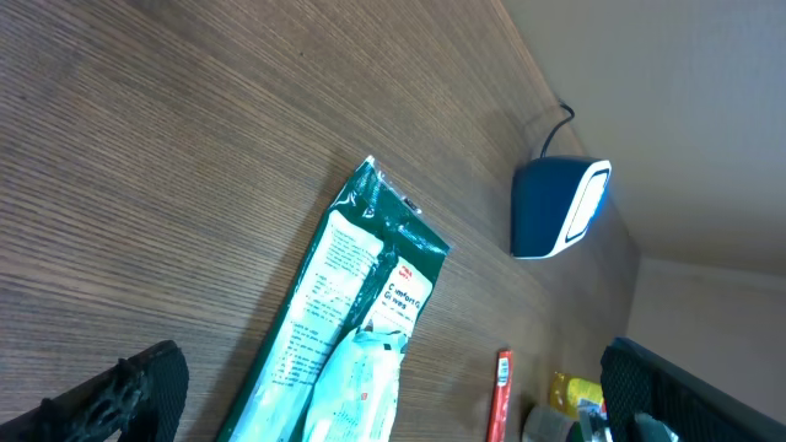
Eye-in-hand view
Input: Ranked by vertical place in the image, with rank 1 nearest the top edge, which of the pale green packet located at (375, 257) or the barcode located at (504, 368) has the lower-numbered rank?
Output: The pale green packet.
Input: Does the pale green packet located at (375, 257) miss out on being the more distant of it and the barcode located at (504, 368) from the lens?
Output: Yes.
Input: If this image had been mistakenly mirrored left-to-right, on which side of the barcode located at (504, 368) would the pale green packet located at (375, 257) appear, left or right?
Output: Right.
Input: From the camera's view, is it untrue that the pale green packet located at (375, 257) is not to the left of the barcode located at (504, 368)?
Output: Yes.
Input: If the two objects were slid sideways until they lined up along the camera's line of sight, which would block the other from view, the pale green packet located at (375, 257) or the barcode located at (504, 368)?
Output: The pale green packet.
